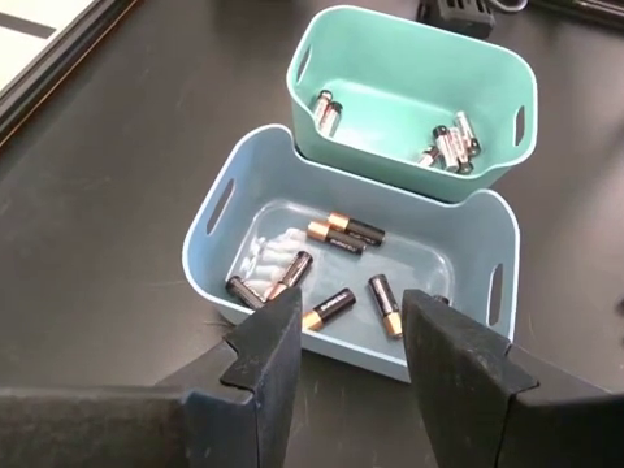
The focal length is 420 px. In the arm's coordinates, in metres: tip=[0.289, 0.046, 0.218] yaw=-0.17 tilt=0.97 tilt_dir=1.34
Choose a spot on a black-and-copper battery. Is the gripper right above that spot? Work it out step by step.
Black-and-copper battery: pixel (378, 284)
Spot straight below the gripper: (306, 445)
Error right in the picture ≈ 0.052 m
Error up in the picture ≈ 0.109 m
Picture right, in the arm's axes = (cos(yaw), sin(yaw)) = (cos(-0.17), sin(-0.17)) = (0.986, -0.169)
Picture up, in the arm's axes = (-sin(yaw), cos(yaw)) = (0.169, 0.986)
Move = error right × picture right + error up × picture up = 0.052 × (0.986, -0.169) + 0.109 × (0.169, 0.986) = (0.070, 0.099) m
Target = tip + move = (0.289, 0.046) + (0.070, 0.099) = (0.359, 0.145) m
Length of the move = √(0.070² + 0.099²) = 0.121 m
Lined up (within 0.02 m)? 0.121 ≥ 0.02, so no
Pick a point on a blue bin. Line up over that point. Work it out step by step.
Blue bin: pixel (450, 242)
Spot straight below the gripper: (306, 445)
Error right in the picture ≈ 0.112 m
Error up in the picture ≈ 0.145 m
Picture right, in the arm's axes = (cos(yaw), sin(yaw)) = (cos(-0.17), sin(-0.17)) = (0.986, -0.169)
Picture up, in the arm's axes = (-sin(yaw), cos(yaw)) = (0.169, 0.986)
Move = error right × picture right + error up × picture up = 0.112 × (0.986, -0.169) + 0.145 × (0.169, 0.986) = (0.135, 0.124) m
Target = tip + move = (0.289, 0.046) + (0.135, 0.124) = (0.424, 0.170) m
Length of the move = √(0.135² + 0.124²) = 0.183 m
Lined up to begin with (within 0.02 m)? 0.183 ≥ 0.02, so no
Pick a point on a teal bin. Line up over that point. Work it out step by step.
Teal bin: pixel (407, 72)
Spot straight below the gripper: (306, 445)
Error right in the picture ≈ 0.093 m
Error up in the picture ≈ 0.331 m
Picture right, in the arm's axes = (cos(yaw), sin(yaw)) = (cos(-0.17), sin(-0.17)) = (0.986, -0.169)
Picture up, in the arm's axes = (-sin(yaw), cos(yaw)) = (0.169, 0.986)
Move = error right × picture right + error up × picture up = 0.093 × (0.986, -0.169) + 0.331 × (0.169, 0.986) = (0.148, 0.311) m
Target = tip + move = (0.289, 0.046) + (0.148, 0.311) = (0.437, 0.357) m
Length of the move = √(0.148² + 0.311²) = 0.344 m
Lined up to begin with (within 0.02 m)? 0.344 ≥ 0.02, so no
